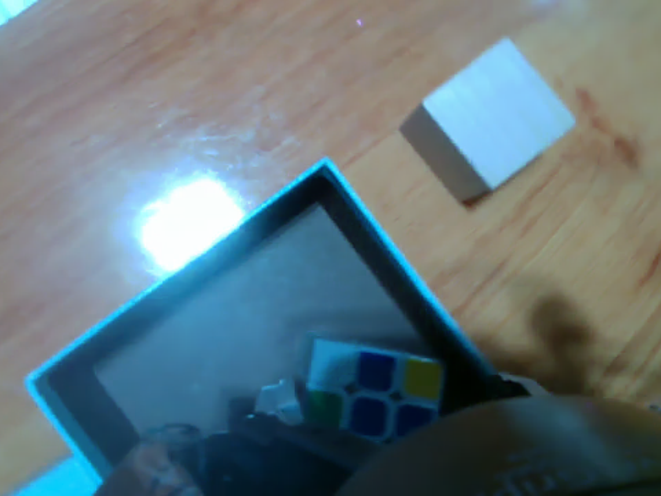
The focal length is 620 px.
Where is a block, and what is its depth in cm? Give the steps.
Location: (488, 121)
Edge pixels: (430, 167), (541, 79)
Size in pixels = √((541 − 430)² + (167 − 79)²) = 142 px
Real size ≈ 6.4 cm
Depth = focal length × real size / size in pixels = 620 × 6.4 / 142 = 27.9 cm
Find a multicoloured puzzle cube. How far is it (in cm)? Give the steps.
Location: (372, 385)
Edge pixels: (307, 381), (436, 406)
Size in pixels = √((436 − 307)² + (406 − 381)²) = 131 px
Real size ≈ 5.5 cm
Depth = focal length × real size / size in pixels = 620 × 5.5 / 131 = 26.0 cm
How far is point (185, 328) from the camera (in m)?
0.31
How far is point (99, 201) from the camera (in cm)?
31.4
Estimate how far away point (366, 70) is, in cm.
32.4
